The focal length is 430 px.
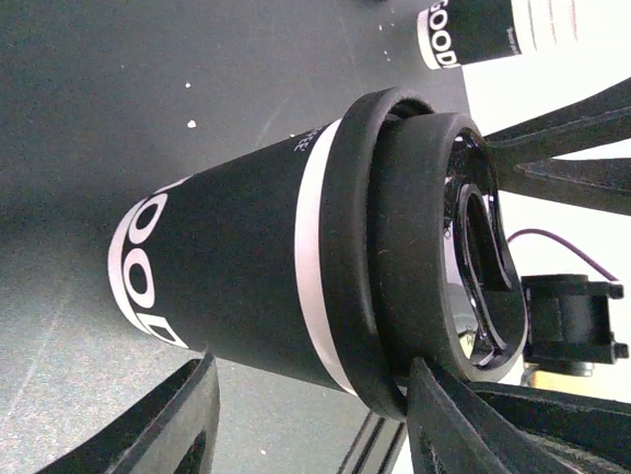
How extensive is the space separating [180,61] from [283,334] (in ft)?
0.461

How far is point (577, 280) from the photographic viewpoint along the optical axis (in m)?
0.367

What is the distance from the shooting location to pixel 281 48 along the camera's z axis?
0.247 meters

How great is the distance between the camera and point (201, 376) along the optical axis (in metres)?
0.083

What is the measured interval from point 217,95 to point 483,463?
0.189 m

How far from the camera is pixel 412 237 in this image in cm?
8.6

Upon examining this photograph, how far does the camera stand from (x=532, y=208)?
0.675 meters

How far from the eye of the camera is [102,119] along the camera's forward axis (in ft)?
0.508

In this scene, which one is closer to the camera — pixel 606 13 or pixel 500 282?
pixel 500 282

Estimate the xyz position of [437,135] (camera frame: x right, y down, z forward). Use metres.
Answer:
(0.026, -0.022, 0.093)

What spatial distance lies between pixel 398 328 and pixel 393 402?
1.8cm

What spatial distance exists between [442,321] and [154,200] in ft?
0.334

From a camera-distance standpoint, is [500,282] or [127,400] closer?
[500,282]

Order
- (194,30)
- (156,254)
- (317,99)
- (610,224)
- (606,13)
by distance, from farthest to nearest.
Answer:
(610,224) → (606,13) → (317,99) → (194,30) → (156,254)

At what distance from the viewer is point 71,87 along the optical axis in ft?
0.480

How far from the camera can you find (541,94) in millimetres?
608

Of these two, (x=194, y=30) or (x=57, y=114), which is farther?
(x=194, y=30)

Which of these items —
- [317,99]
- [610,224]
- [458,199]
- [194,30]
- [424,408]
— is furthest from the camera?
[610,224]

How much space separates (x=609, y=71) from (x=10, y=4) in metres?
0.660

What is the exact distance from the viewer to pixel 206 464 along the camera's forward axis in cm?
8.6

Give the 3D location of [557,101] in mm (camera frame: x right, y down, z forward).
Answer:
(341, -191, 603)

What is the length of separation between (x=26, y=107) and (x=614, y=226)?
0.703 meters

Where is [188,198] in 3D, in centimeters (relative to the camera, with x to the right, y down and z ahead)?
(-3.7, -1.1, 12.6)
